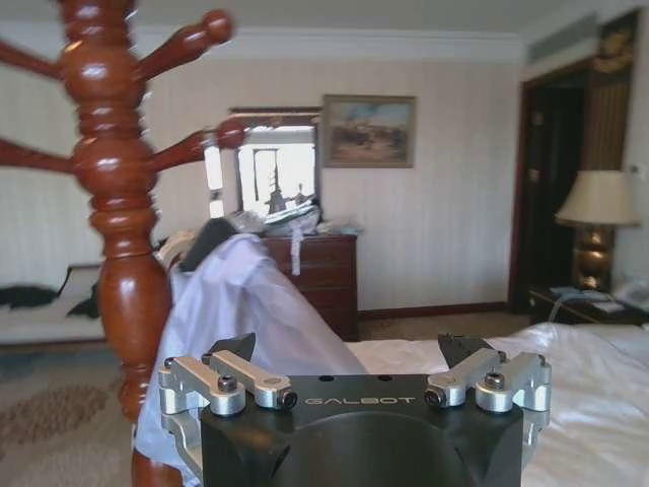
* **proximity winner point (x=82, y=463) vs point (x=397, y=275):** Point (x=82, y=463).
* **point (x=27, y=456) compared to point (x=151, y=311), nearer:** Point (x=151, y=311).
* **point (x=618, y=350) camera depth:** 1.49 metres.
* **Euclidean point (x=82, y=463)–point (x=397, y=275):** 2.71 metres.
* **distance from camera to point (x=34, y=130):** 3.18 metres.
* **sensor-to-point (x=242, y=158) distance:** 3.35 metres.
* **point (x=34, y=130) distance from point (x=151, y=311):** 3.62 metres.
